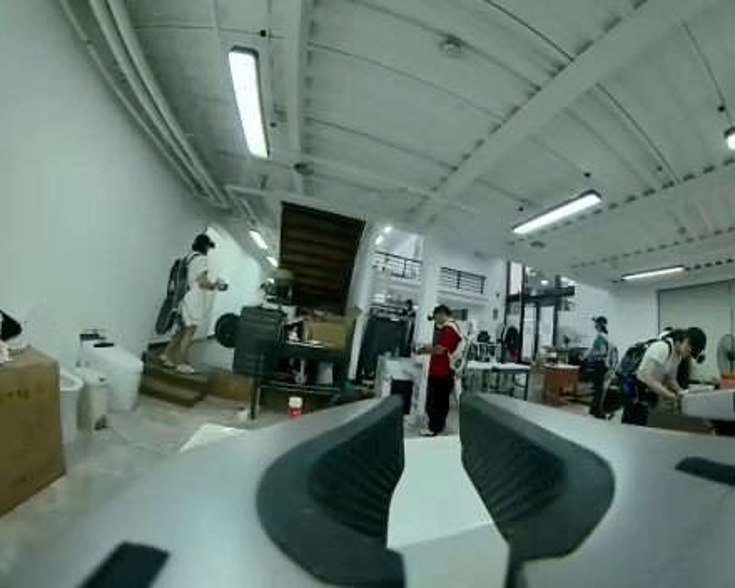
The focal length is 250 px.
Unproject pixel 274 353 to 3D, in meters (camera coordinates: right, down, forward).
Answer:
(-0.950, 0.601, 2.574)

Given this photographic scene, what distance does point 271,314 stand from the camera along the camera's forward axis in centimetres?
315.9

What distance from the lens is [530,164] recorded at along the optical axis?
1.877m

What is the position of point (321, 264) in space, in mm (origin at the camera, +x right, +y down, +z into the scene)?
(-804, -502, 4440)

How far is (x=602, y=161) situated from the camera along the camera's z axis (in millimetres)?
1454

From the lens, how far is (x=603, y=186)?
1723 mm

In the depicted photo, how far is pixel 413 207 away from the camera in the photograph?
3361 millimetres

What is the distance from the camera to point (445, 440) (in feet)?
4.216

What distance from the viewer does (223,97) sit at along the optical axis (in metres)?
1.838

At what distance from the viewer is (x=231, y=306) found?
529.9cm

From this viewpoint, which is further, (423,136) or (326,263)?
(326,263)

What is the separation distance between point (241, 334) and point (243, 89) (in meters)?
2.581

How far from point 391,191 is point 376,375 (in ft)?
7.672

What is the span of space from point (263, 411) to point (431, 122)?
332.0cm

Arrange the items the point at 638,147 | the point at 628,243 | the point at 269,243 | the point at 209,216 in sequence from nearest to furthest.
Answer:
1. the point at 638,147
2. the point at 628,243
3. the point at 209,216
4. the point at 269,243

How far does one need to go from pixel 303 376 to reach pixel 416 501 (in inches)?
91.05

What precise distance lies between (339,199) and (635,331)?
6.410 m

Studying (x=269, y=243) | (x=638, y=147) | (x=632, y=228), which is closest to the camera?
(x=638, y=147)

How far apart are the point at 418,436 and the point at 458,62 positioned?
3315mm

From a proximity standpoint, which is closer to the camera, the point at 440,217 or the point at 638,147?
the point at 638,147

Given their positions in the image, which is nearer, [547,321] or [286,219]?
[286,219]

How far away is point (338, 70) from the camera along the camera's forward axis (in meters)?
1.462

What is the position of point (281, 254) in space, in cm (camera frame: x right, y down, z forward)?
(-145.3, -64.1, 424.2)
